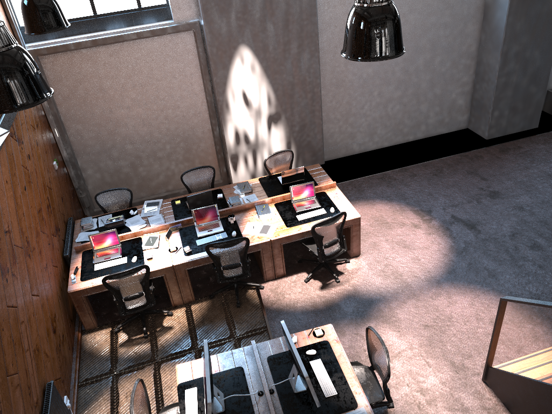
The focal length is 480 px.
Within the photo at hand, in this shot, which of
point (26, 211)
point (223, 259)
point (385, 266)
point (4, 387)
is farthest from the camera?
point (385, 266)

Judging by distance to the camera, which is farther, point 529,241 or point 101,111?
point 101,111

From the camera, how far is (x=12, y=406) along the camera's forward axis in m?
4.11

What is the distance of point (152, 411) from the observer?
5.45 meters

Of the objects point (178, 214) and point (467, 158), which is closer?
point (178, 214)

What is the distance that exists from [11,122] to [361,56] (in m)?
4.59

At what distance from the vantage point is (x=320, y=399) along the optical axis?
4533 millimetres

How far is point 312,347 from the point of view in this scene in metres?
5.05

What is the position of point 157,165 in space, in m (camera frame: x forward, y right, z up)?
(8.89, -2.21, 0.78)

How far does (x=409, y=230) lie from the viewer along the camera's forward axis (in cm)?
771

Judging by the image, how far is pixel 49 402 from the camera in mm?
4721

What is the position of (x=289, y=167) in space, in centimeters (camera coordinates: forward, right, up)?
(832, 24, 69)

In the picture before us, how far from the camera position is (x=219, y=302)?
6.78m

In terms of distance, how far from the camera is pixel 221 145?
899cm

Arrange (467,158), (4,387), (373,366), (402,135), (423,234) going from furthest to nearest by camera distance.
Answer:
(402,135), (467,158), (423,234), (373,366), (4,387)

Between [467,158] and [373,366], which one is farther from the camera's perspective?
[467,158]

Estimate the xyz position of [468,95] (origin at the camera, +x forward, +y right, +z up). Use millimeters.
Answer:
(10075, 4050, 2346)

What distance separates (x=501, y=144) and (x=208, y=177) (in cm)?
599

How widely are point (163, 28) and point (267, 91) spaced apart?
6.56 feet

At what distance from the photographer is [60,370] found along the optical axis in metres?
5.53

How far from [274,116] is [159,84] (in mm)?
2074

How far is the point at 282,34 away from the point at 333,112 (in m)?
2.02

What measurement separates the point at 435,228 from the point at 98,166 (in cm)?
593
